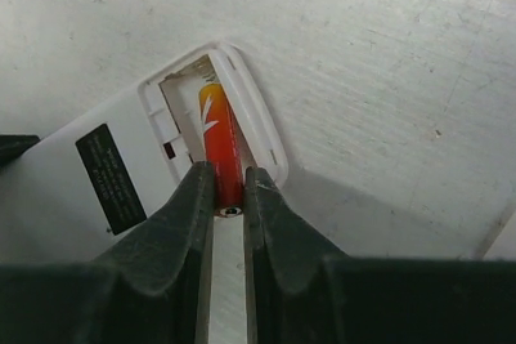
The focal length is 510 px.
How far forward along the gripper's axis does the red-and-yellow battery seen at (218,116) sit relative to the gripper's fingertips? Roughly 1.9 cm.
